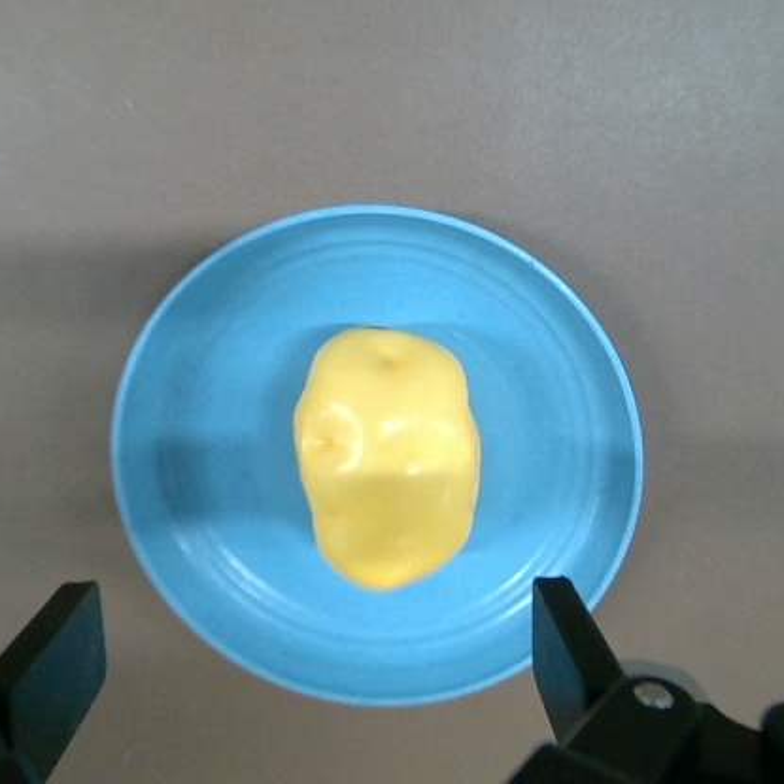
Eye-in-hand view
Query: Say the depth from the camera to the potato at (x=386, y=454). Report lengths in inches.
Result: around 9.3 in
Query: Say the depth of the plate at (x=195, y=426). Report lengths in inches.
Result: around 11.4 in
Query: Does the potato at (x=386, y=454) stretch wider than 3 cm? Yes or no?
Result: yes
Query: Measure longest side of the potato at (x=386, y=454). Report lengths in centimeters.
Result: around 8.8 cm
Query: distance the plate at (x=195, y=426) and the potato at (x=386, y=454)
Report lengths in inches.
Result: around 3.6 in
